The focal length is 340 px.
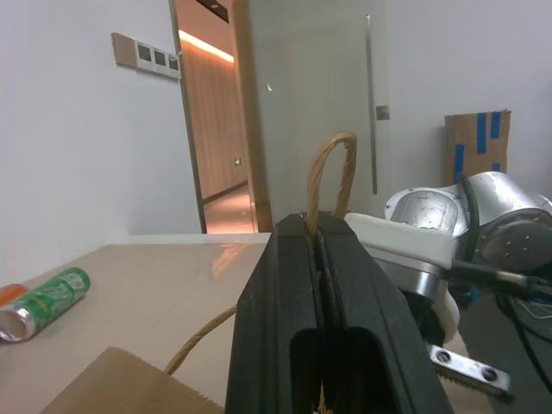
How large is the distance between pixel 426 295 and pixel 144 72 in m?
1.086

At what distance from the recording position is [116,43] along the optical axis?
36.00 inches

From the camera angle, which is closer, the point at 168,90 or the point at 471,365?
the point at 471,365

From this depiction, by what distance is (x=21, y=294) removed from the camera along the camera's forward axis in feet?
1.621

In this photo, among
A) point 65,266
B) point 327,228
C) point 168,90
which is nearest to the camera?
point 327,228

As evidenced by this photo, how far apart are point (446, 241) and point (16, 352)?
0.513m

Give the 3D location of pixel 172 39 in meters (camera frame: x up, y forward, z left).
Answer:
(0.594, 1.172, 0.356)

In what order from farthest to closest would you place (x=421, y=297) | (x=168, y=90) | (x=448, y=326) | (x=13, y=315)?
1. (x=168, y=90)
2. (x=13, y=315)
3. (x=448, y=326)
4. (x=421, y=297)

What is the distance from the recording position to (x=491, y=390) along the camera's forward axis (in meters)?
0.155

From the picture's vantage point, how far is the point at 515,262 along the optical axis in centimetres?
23.6

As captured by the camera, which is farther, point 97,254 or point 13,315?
point 97,254

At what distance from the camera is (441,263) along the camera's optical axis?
0.510ft

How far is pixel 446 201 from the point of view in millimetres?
252

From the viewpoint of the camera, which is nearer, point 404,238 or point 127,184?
point 404,238

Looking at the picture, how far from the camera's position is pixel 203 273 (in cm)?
62.7

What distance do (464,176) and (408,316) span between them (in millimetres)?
244

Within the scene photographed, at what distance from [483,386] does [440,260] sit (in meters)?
0.064

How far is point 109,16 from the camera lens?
893mm

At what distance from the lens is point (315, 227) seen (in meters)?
0.083

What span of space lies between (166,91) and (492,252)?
1.112 m

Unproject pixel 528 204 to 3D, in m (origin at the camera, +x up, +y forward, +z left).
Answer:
(0.003, 0.233, -0.176)

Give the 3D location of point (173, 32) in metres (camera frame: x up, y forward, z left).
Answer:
(0.622, 1.179, 0.355)

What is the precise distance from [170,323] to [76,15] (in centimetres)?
78.9
